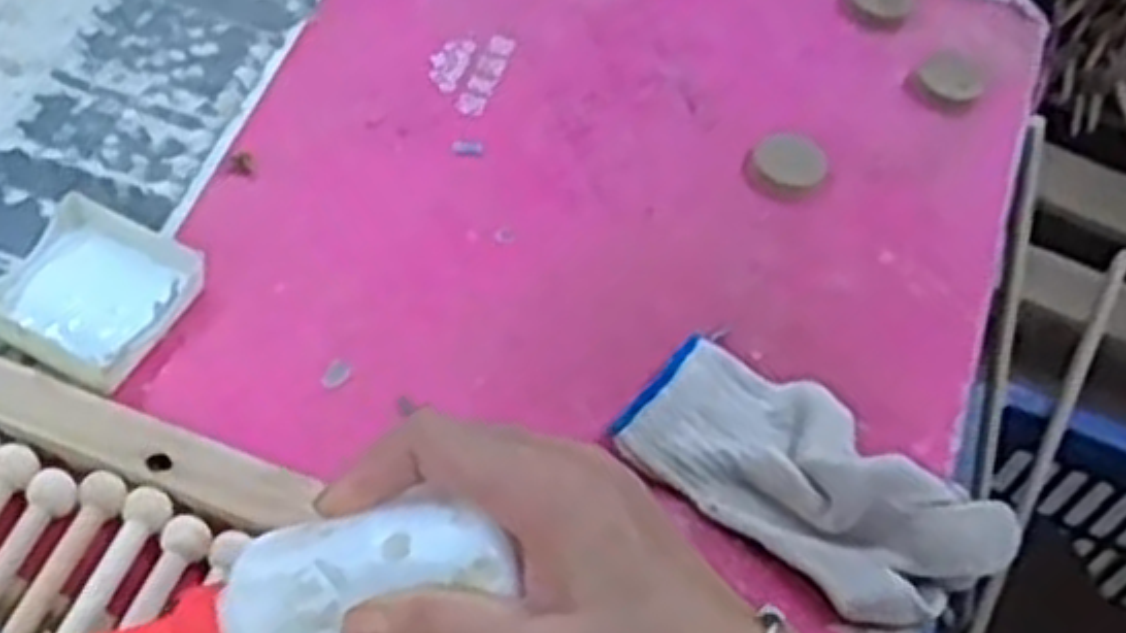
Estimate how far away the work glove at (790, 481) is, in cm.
56.9
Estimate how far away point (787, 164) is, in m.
0.668
